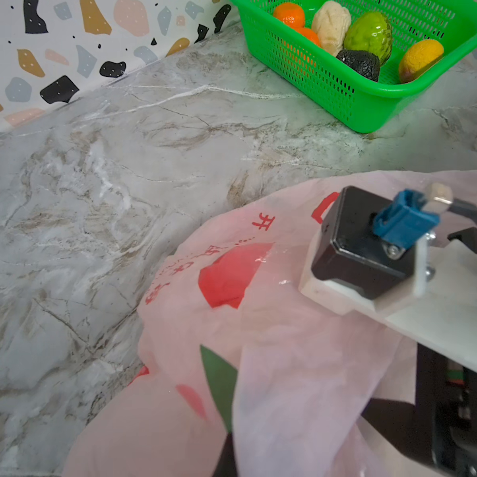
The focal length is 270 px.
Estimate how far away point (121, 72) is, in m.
0.510
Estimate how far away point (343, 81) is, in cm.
36.7
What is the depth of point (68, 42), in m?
0.433
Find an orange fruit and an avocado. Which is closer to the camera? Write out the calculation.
Orange fruit: pixel (296, 17), depth ~ 48.1 cm
Avocado: pixel (362, 62), depth ~ 40.5 cm
Depths: 40.5 < 48.1
Answer: avocado
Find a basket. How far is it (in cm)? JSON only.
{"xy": [362, 101], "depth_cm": 36.7}
